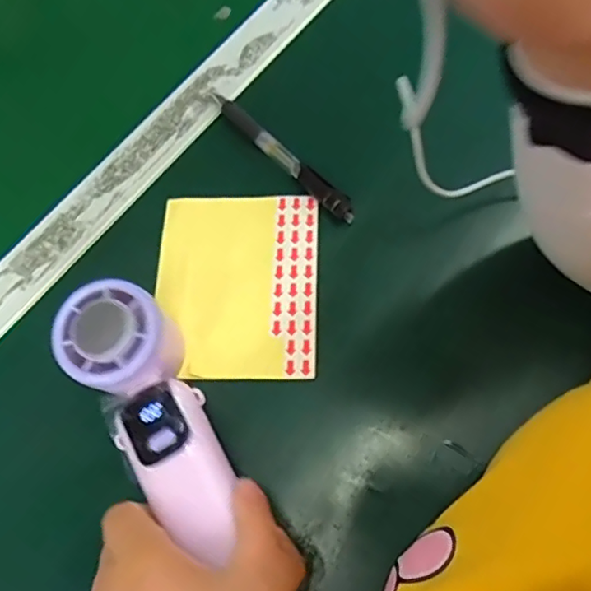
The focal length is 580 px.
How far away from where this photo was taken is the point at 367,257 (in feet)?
1.47

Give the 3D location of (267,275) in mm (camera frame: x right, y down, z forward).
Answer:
(-17, -13, 358)

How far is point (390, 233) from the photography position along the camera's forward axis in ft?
1.41

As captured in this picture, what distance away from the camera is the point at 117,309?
0.30 m

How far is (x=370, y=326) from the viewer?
469 millimetres

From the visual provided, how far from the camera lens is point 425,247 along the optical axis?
430mm

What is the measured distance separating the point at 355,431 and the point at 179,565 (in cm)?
25.5

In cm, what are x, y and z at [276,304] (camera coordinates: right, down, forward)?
(-1.2, 0.5, 35.0)

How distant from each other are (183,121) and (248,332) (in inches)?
6.56

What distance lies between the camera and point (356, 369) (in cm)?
47.9

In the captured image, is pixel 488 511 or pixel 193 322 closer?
pixel 488 511

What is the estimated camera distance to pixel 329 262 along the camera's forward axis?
459 mm

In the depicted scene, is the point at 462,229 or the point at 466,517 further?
the point at 462,229

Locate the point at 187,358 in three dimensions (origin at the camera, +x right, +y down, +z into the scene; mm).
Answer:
(-64, 37, 340)

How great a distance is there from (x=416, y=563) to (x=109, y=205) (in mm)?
285

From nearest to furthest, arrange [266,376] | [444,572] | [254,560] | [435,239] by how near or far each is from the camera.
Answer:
[444,572] → [254,560] → [266,376] → [435,239]

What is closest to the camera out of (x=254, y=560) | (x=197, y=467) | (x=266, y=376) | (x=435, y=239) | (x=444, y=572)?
(x=444, y=572)

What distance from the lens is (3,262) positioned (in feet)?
1.24

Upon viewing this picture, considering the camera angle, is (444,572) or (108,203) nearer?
(444,572)

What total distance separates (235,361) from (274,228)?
9.0cm

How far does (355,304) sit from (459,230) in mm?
103

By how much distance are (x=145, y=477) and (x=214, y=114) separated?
0.810 ft

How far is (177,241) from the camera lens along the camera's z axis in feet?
1.21
